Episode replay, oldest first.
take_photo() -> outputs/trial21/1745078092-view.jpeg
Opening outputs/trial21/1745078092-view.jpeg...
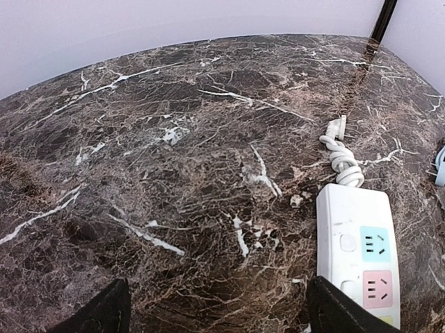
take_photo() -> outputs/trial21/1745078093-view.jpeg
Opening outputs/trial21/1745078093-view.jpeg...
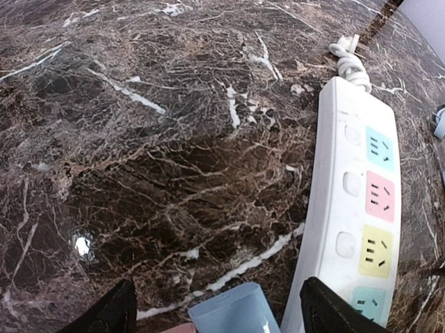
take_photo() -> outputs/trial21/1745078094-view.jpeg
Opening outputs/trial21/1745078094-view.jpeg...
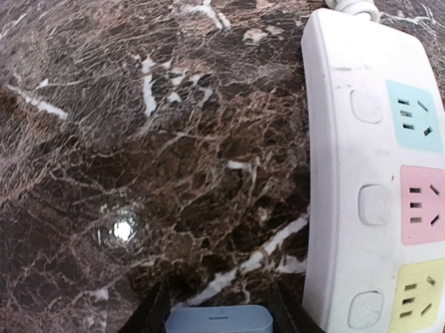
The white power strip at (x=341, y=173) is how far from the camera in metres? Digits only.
0.079
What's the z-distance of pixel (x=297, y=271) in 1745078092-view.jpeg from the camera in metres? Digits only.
0.192
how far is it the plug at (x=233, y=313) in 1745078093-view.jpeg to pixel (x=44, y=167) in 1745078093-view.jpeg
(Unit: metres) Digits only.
0.154
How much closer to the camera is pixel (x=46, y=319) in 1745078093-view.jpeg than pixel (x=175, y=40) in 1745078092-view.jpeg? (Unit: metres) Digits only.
0.339
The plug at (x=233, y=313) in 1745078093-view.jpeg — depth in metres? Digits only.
0.108
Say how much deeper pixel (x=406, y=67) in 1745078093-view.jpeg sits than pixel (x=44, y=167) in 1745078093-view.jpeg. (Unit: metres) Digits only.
0.160
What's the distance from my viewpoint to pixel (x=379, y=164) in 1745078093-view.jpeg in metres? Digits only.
0.158
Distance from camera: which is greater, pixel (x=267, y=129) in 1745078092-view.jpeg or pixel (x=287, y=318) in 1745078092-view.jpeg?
pixel (x=267, y=129) in 1745078092-view.jpeg
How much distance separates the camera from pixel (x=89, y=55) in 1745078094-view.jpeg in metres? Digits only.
0.131
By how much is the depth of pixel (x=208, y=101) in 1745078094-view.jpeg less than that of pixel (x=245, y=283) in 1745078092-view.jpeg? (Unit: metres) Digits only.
0.066
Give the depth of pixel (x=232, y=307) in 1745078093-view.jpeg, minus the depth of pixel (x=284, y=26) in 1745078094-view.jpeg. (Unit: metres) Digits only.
-0.022
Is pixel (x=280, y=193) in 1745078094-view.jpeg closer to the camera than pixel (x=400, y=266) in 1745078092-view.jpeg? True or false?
true
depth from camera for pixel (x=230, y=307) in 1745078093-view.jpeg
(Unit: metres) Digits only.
0.110
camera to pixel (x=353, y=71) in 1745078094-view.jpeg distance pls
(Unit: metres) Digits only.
0.088
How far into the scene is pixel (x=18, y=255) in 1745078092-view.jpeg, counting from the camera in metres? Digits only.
0.179
